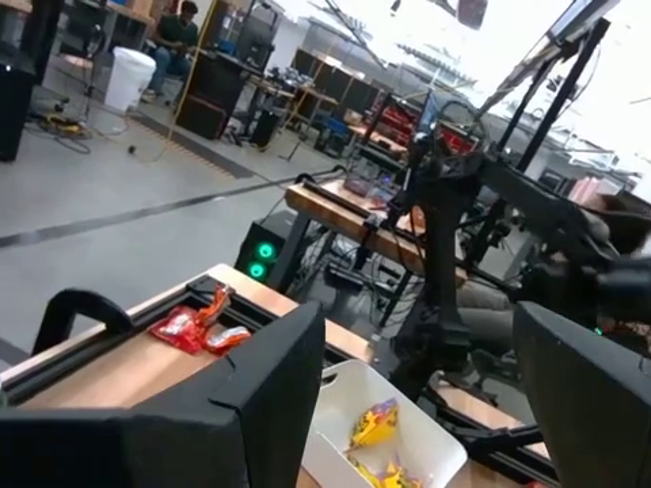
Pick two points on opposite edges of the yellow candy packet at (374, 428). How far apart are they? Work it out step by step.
Physical size: about 4.4 cm
Opposite edges: (368, 409), (379, 443)
Apparent size = sqrt((379 - 368)^2 + (443 - 409)^2) = 36 px
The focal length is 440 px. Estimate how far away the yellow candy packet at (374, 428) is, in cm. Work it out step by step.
Distance from the camera = focal length * physical size / apparent size = 440 * 4.4 / 36 = 53.8 cm
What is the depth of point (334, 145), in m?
5.410
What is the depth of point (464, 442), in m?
0.667
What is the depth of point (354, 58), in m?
5.100
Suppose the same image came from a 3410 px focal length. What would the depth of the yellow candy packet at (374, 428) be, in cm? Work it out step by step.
Distance from the camera = focal length * physical size / apparent size = 3410 * 4.4 / 36 = 416.8 cm
